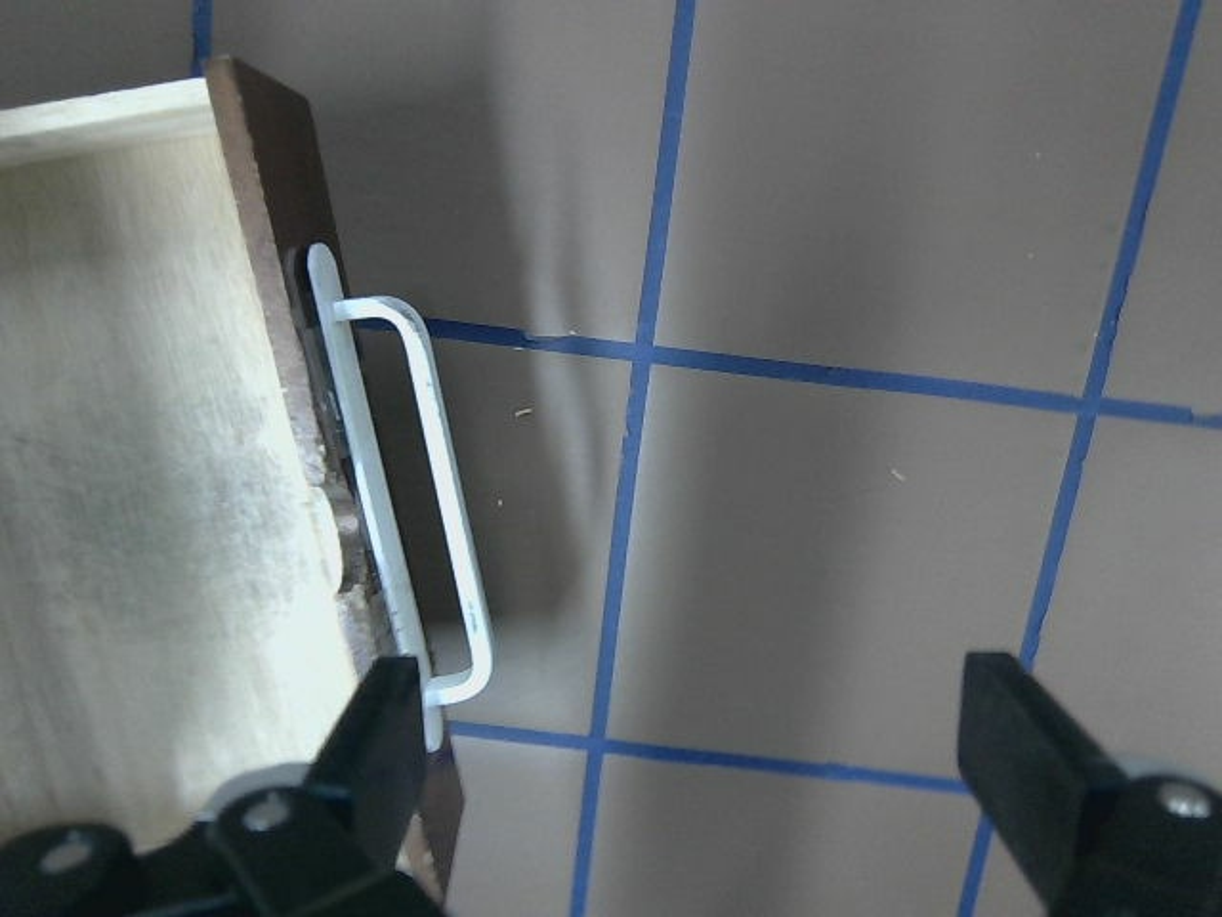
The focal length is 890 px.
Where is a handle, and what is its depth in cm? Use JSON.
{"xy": [443, 688], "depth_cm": 36.0}
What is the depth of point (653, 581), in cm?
50.6
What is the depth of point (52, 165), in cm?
34.2
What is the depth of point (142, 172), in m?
0.34
